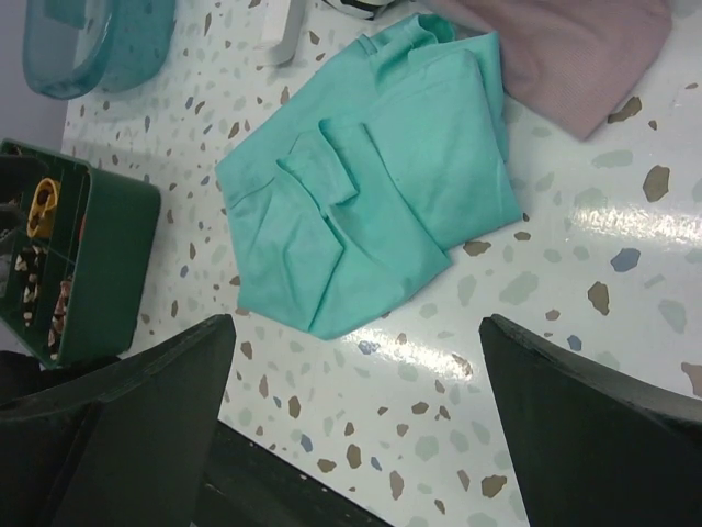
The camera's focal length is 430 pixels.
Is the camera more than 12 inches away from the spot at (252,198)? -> Yes.
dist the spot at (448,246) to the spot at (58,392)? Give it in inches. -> approx 10.1 inches
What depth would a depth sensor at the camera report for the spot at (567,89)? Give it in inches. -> Roughly 10.2 inches from the viewpoint.
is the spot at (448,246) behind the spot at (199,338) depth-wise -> Yes.
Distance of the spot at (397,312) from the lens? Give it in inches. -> Depth: 13.0 inches.
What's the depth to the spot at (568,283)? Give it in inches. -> It's roughly 10.4 inches from the lens.
